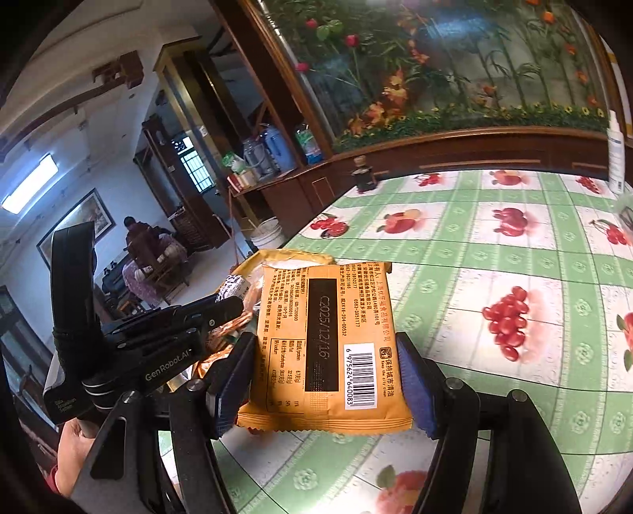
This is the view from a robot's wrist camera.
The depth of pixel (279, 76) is 4.1 feet.
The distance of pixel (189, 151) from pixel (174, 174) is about 5.3 feet.
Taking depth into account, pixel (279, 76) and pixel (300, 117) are 1.2 feet apart.
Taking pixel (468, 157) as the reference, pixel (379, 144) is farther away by 0.8 feet.
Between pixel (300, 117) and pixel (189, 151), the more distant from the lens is pixel (189, 151).
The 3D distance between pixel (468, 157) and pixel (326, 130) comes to 2.9 feet.
